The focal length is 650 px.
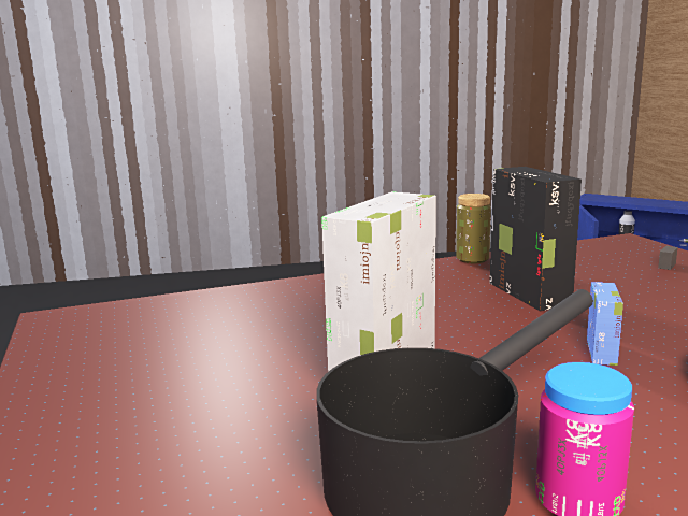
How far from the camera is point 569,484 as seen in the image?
0.51 metres

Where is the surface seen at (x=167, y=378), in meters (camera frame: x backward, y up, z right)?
(-0.804, -0.147, -0.214)

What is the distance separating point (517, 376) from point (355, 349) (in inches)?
8.31

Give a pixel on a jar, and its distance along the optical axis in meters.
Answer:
(473,228), 1.200 meters

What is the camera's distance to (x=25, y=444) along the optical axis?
2.210ft

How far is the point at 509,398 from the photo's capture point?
56.2 cm

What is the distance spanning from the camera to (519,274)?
1.02 m

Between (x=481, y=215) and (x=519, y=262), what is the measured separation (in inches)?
7.93

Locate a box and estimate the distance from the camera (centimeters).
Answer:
[380,275], 68.3 centimeters

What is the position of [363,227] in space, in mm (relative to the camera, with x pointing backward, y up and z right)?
(-660, 31, 20)

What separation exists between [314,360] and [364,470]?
348 mm

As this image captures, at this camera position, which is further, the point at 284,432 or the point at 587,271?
the point at 587,271

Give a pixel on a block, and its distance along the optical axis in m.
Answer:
(668, 257), 1.146 m

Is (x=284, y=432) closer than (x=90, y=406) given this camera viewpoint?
Yes

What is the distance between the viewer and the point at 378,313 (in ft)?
2.27

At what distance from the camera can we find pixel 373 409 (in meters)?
0.64

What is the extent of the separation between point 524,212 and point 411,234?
1.055 ft

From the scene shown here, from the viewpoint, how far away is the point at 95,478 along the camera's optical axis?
0.61 metres

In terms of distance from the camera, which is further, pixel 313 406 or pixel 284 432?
pixel 313 406

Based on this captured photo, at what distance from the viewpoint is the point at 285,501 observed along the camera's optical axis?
567mm
